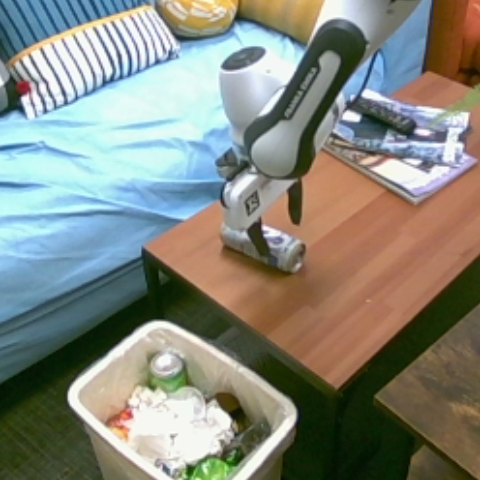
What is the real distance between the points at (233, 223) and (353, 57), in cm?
37.0
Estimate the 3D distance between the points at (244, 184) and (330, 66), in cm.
29.0
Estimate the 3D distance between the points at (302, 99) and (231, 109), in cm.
17.9
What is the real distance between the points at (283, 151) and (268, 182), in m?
0.204
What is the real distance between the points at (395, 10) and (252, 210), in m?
0.412
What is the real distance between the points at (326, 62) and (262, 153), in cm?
15.9
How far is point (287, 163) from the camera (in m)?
0.993
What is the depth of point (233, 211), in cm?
113.8
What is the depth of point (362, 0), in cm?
88.3
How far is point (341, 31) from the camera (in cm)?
88.9
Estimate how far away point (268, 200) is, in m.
1.189
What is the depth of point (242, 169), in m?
1.138
